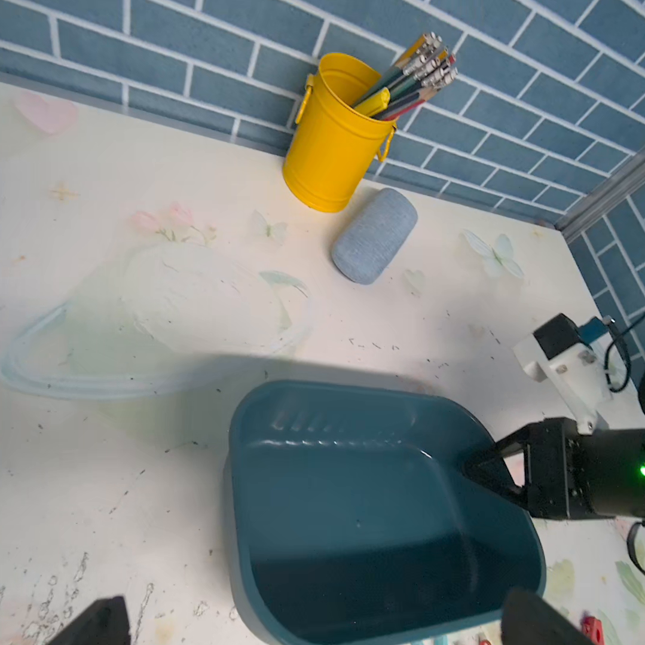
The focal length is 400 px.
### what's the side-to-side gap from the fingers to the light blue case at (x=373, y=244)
Approximately 6.6 cm to the right.

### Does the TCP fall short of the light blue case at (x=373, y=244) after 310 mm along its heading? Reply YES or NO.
YES

